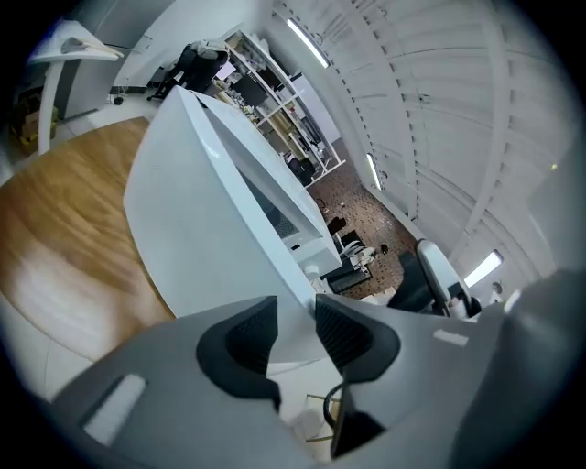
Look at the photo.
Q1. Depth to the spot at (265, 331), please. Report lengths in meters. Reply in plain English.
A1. The camera sees the spot at (265, 331) at a depth of 0.095 m.

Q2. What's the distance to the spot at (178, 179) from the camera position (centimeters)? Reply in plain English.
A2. Along the camera's viewing axis, the spot at (178, 179) is 11.2 cm out.

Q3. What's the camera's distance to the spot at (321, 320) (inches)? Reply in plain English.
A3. The spot at (321, 320) sits 4.0 in from the camera.

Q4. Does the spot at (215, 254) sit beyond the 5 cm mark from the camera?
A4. Yes

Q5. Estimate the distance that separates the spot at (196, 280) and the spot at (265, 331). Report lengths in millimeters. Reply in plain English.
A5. distance from the spot at (196, 280) to the spot at (265, 331) is roughly 90 mm

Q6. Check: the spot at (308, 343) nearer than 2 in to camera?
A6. No

